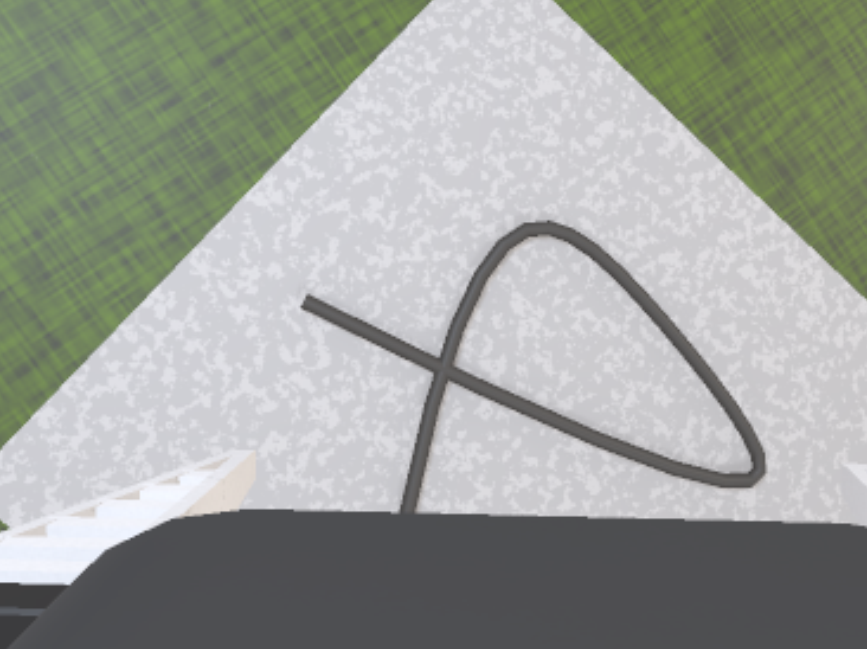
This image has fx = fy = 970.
What's the forward offset of the point at x=737, y=491 from the fingertips along the tool axis?
[1] 9.7 centimeters [2] 18.3 centimeters

[2]

Up or down from the gripper's aim in the wrist cam: how far to the point at x=666, y=138?
[1] up 4.5 centimeters [2] down 4.5 centimeters

[1]

To get the tool pointing straight at the point at x=737, y=491, which way do I go and by how much?
[1] right 7.0 centimeters, then down 8.3 centimeters [2] left 7.0 centimeters, then up 8.3 centimeters [3] left 7.0 centimeters, then down 8.3 centimeters [4] right 7.0 centimeters, then up 8.3 centimeters

[1]

